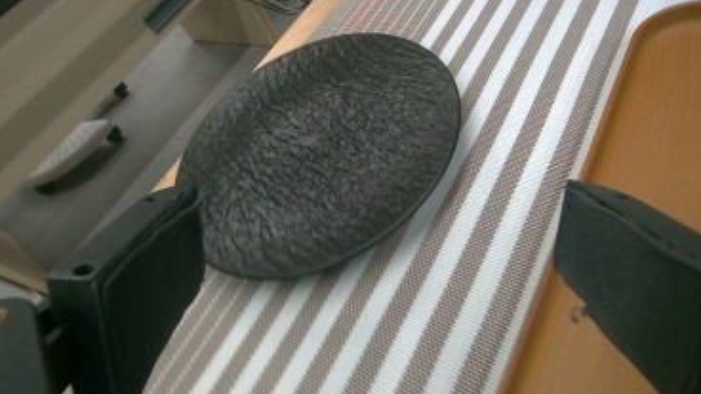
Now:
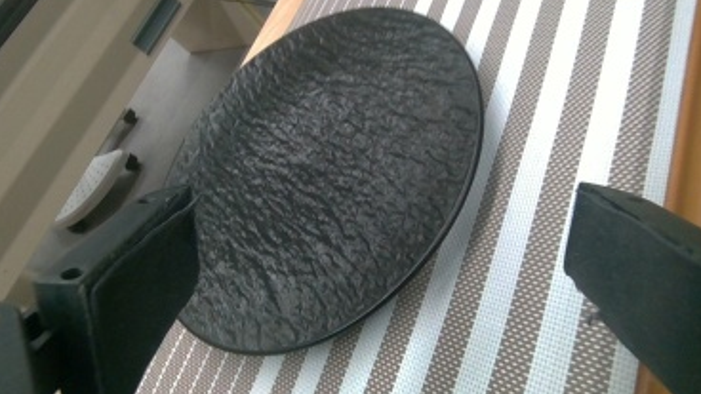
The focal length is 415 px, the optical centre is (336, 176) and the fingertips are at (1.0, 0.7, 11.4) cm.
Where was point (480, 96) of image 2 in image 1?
[460, 116]
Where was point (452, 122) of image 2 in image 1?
[436, 132]
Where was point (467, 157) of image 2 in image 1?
[442, 157]
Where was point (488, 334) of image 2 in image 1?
[436, 284]
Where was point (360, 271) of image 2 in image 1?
[348, 228]
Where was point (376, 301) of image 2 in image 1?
[358, 247]
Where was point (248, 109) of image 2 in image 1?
[270, 96]
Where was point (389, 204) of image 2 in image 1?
[378, 184]
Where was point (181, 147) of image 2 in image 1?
[207, 117]
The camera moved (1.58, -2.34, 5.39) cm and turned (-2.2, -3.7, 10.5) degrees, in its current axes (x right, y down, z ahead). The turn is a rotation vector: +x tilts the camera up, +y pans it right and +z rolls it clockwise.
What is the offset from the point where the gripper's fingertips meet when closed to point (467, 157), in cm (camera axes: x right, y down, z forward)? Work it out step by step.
Same point in image 1: (442, 157)
Lens distortion: small
Corrected for the turn = (442, 157) rotated by (2.2, 3.7, -10.5) degrees = (464, 119)
Shift in y = 119 - 157 = -38 px
Pixels from centre = 119 - 176 = -57 px
Depth = (focal length * move down - pixels from centre * move ahead) / shift = (415 * (-2.34) - (-57) * 5.39) / (-38) = (-971.1 - (-307.23)) / (-38) = -663.87 / (-38) = 17.5 cm
Right of the camera = (x - centre x) * depth / focal length = (467 - 336) * 17.5 / 415 = 5.5 cm
Down from the camera = (y - centre y) * depth / focal length = (157 - 176) * 17.5 / 415 = -0.8 cm
Offset = (right, down, depth) - fingertips = (5.5, -0.8, 17.5) - (1.0, 0.7, 11.4) = (4.5, -1.5, 6.1) cm
Between the fingers? no
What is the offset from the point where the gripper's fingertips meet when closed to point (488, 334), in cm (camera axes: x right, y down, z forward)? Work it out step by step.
Same point in image 1: (436, 284)
Lens distortion: small
Corrected for the turn = (436, 284) rotated by (2.2, 3.7, -10.5) degrees = (481, 247)
Shift in y = 247 - 334 = -87 px
Pixels from centre = 247 - 176 = 71 px
Depth = (focal length * move down - pixels from centre * move ahead) / shift = (415 * (-2.34) - 71 * 5.39) / (-87) = (-971.1 - 382.69) / (-87) = -1353.79 / (-87) = 15.6 cm
Right of the camera = (x - centre x) * depth / focal length = (488 - 336) * 15.6 / 415 = 5.7 cm
Down from the camera = (y - centre y) * depth / focal length = (334 - 176) * 15.6 / 415 = 5.9 cm
Offset = (right, down, depth) - fingertips = (5.7, 5.9, 15.6) - (1.0, 0.7, 11.4) = (4.7, 5.2, 4.2) cm
Between the fingers? no
